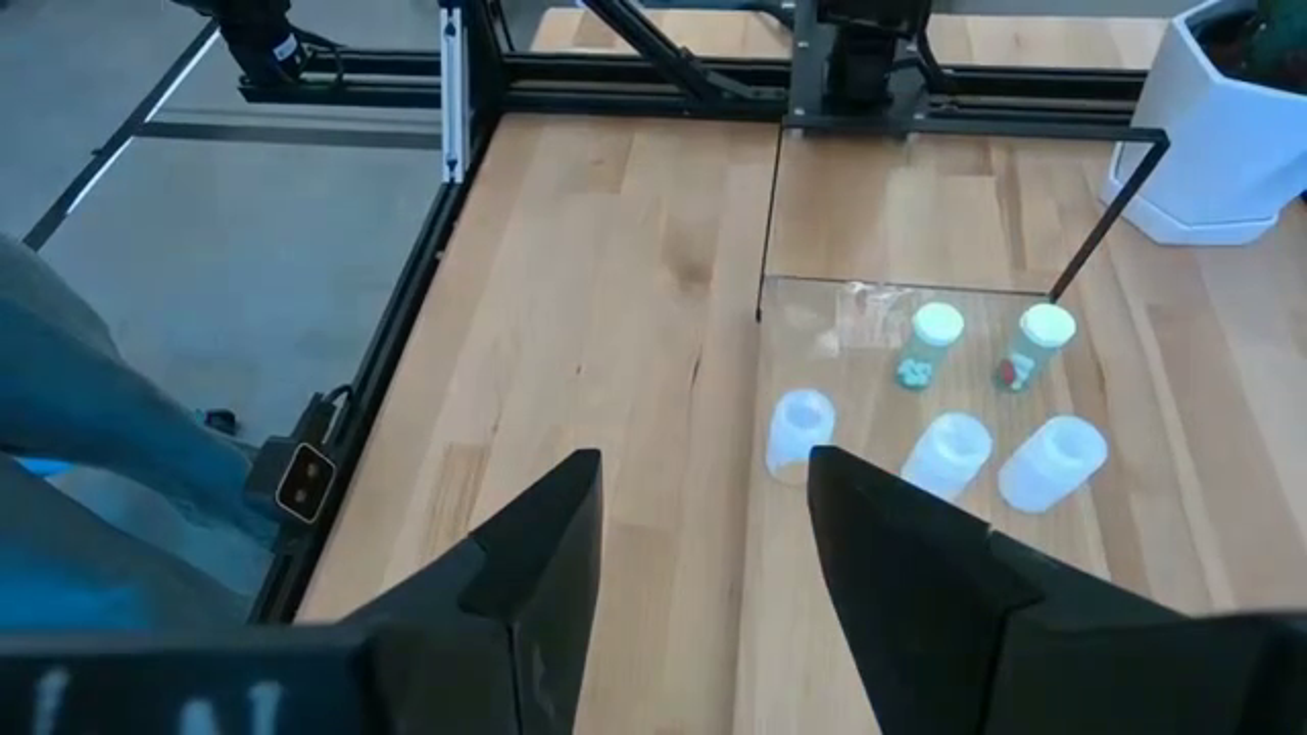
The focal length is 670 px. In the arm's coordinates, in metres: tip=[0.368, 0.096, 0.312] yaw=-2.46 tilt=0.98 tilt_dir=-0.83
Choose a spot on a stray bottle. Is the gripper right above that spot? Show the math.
Stray bottle: pixel (936, 319)
Going straight down, the gripper lands at: (723, 725)
Gap right in the picture ≈ 0.133 m
Gap up in the picture ≈ 0.193 m
Picture right, in the arm's axes = (cos(yaw), sin(yaw)) = (cos(-2.46), sin(-2.46)) = (-0.777, -0.630)
Picture up, in the arm's axes = (-sin(yaw), cos(yaw)) = (0.630, -0.777)
Move = gap right × picture right + gap up × picture up = 0.133 × (-0.777, -0.630) + 0.193 × (0.630, -0.777) = (0.018, -0.234) m
Target = tip + move = (0.368, 0.096) + (0.018, -0.234) = (0.386, -0.138) m
Distance to move = √(0.018² + (-0.234)²) = 0.235 m
Lined up (within 0.02 m)? 0.235 ≥ 0.02, so no
